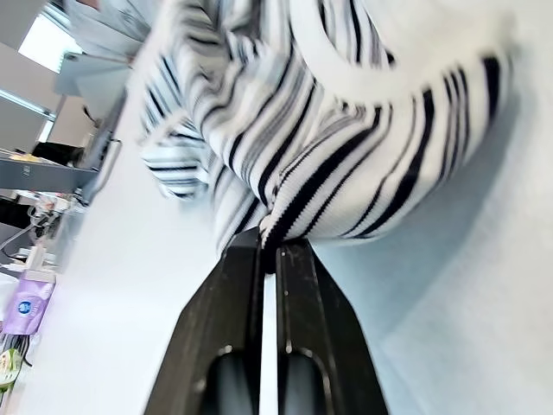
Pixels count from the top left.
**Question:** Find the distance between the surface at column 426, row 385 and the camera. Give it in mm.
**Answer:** 85 mm

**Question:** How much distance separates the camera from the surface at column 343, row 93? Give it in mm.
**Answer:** 124 mm

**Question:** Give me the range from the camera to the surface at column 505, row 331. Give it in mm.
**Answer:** 77 mm

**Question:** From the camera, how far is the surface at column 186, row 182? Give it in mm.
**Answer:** 212 mm

